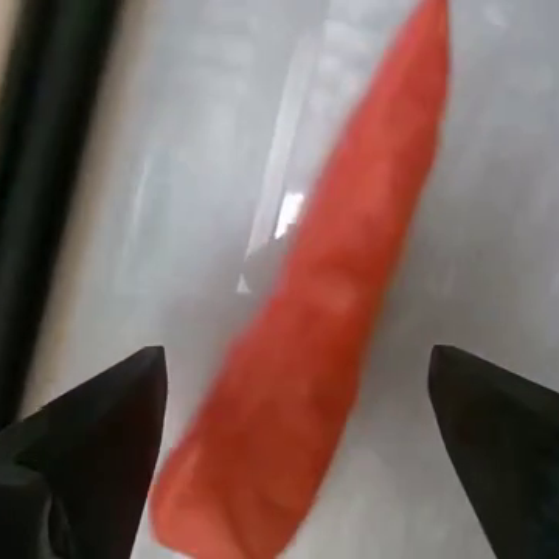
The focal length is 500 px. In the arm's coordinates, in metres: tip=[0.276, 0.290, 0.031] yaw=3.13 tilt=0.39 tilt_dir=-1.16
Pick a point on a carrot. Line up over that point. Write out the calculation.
Carrot: pixel (325, 295)
Spot straight below the gripper: (299, 369)
Offset right in the image ≈ 0.006 m
Offset up in the image ≈ 0.017 m
Image right, in the arm's axes = (cos(yaw), sin(yaw)) = (cos(3.13), sin(3.13)) = (-1.000, 0.012)
Image up, in the arm's axes = (-sin(yaw), cos(yaw)) = (-0.012, -1.000)
Move = offset right * image right + offset up * image up = 0.006 * (-1.000, 0.012) + 0.017 * (-0.012, -1.000) = (-0.006, -0.017) m
New position = tip + move = (0.276, 0.290) + (-0.006, -0.017) = (0.270, 0.273) m
Length of the move = sqrt((-0.006)^2 + (-0.017)^2) = 0.018 m
Lined up already (within 0.02 m)? 0.018 < 0.02, so yes
